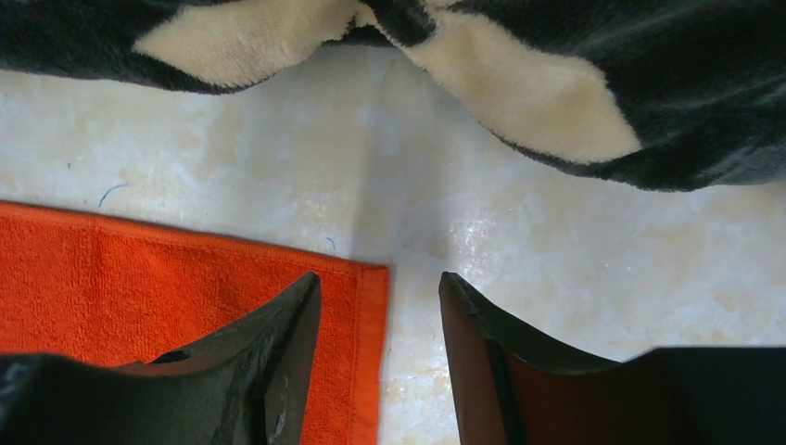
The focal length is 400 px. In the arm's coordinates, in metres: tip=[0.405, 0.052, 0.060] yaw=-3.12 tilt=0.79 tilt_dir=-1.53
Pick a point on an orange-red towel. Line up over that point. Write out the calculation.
Orange-red towel: at (121, 287)
Going straight down, the gripper lands at: (385, 260)
Error right in the picture ~ -0.129 m
Error up in the picture ~ -0.014 m
Picture right, in the arm's axes = (cos(yaw), sin(yaw)) = (cos(-3.12), sin(-3.12)) = (-1.000, -0.022)
Picture up, in the arm's axes = (-sin(yaw), cos(yaw)) = (0.022, -1.000)
Move = error right * picture right + error up * picture up = -0.129 * (-1.000, -0.022) + (-0.014) * (0.022, -1.000) = (0.129, 0.017) m
Goal = tip + move = (0.405, 0.052) + (0.129, 0.017) = (0.534, 0.069) m
Length of the move = sqrt(0.129**2 + 0.017**2) = 0.130 m
Lined up before the move (within 0.02 m)? 0.130 >= 0.02, so no
